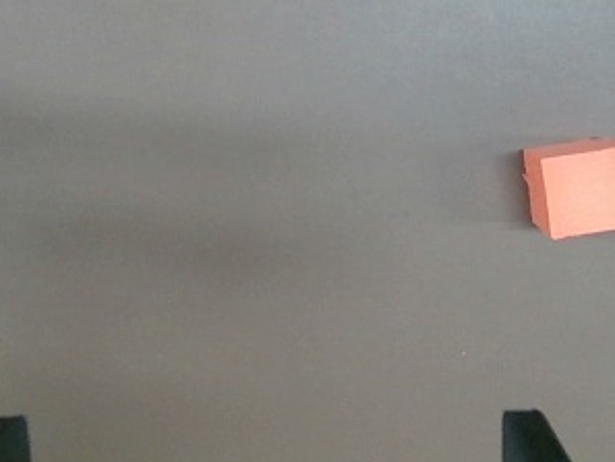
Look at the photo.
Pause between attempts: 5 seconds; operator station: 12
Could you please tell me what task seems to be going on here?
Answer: The gripper may be moving towards a block to pick it up, though it isn't holding anything yet.
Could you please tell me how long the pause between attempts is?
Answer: The pause between attempts is 5 seconds.
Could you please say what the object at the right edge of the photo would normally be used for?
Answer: Probably stacking or building
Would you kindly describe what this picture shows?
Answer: The picture shows a plain grey surface with an orange-pink block partly in view at the right edge and two dark gripper tips at the bottom.
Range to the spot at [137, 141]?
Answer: ~24.8 inches.
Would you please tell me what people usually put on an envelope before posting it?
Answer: An address and a stamp
